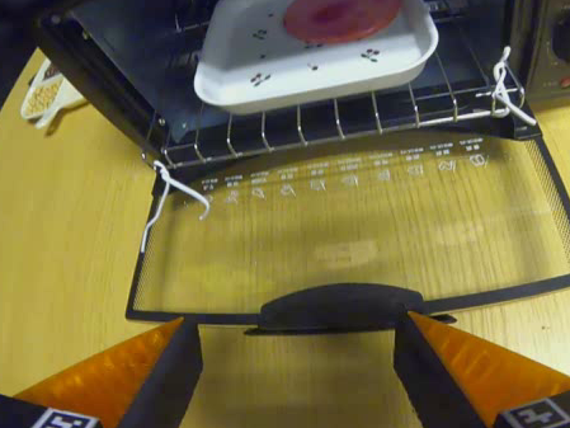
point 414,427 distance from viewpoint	0.20 m
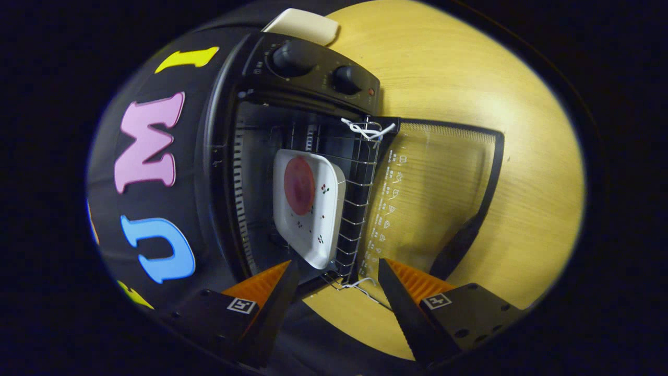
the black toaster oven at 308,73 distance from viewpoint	0.10 m
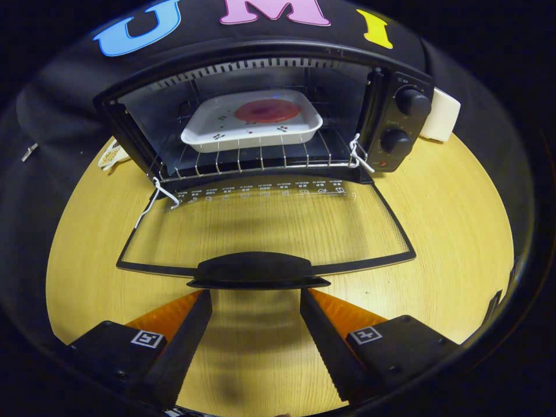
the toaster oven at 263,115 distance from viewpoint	0.20 m
